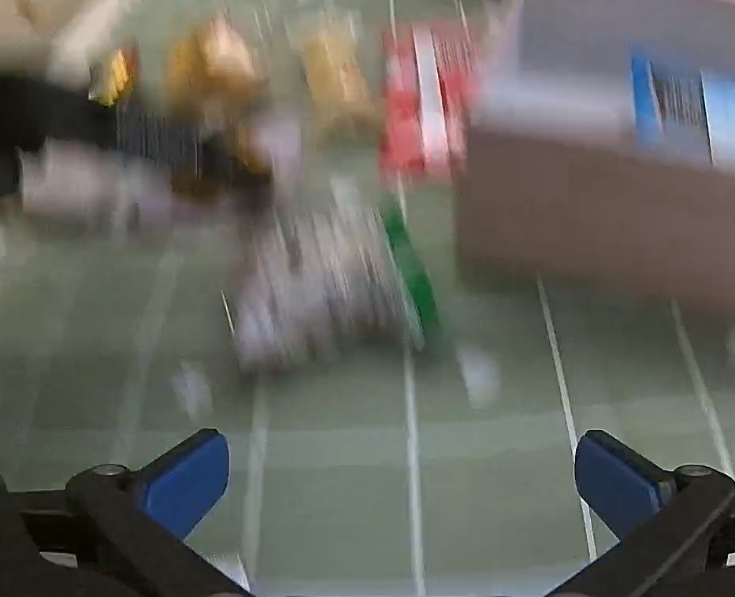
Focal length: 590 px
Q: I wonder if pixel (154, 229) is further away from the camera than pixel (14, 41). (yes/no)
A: no
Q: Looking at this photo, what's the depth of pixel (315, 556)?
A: 16 cm
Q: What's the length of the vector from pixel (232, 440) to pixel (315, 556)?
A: 5 cm
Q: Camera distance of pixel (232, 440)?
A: 18 cm
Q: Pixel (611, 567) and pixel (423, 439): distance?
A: 12 cm
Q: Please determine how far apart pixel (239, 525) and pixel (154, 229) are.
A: 15 cm
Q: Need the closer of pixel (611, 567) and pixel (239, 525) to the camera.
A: pixel (611, 567)
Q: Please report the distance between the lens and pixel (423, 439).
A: 18 cm
